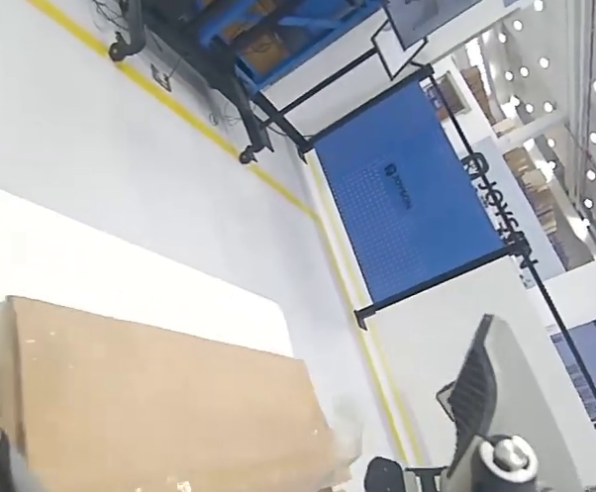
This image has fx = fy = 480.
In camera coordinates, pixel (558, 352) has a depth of two hundred seventy-nine centimetres.
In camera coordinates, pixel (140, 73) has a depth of two hundred twenty-two centimetres.
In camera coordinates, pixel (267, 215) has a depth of two hundred eighty centimetres.
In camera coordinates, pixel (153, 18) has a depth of two hundred twenty-six centimetres.
